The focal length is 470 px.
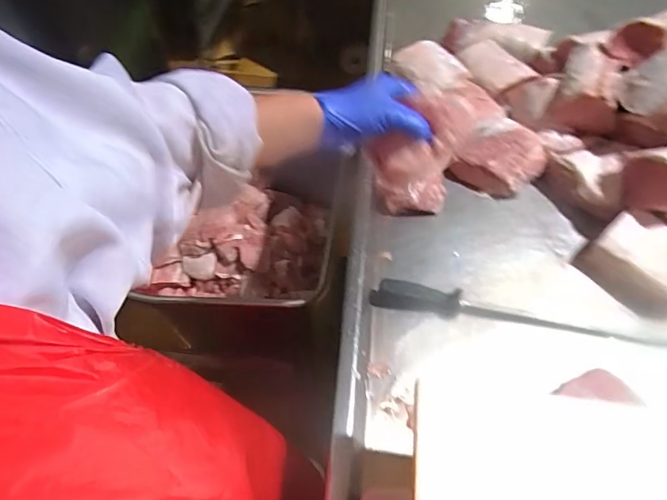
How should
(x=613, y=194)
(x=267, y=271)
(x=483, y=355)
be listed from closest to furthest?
(x=483, y=355) < (x=613, y=194) < (x=267, y=271)

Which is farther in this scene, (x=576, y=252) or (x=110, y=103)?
(x=576, y=252)

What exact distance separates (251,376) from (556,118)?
0.863m

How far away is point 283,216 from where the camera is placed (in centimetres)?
148.3

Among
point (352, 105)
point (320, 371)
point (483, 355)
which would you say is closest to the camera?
point (352, 105)

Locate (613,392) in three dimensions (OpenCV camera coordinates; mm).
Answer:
(355, 182, 632)

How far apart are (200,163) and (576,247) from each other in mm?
669

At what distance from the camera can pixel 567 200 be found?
867 millimetres

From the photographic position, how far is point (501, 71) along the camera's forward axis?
105.7 centimetres

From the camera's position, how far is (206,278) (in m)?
1.397

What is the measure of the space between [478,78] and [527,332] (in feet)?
1.966

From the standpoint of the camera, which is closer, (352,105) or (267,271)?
(352,105)

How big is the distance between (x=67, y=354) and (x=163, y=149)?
0.208 m

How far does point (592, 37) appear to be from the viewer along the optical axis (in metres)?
0.964

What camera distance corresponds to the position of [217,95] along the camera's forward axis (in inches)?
16.87

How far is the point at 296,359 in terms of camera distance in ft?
3.832

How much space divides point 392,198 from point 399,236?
0.226ft

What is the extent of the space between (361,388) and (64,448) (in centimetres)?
49.5

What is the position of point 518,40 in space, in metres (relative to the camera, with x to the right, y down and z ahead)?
(0.417, -0.477, 1.111)

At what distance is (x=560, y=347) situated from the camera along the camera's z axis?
2.267 ft

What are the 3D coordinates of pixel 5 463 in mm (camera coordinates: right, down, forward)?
(-118, 77, 162)

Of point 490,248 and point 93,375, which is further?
point 490,248

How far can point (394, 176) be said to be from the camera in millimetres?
519
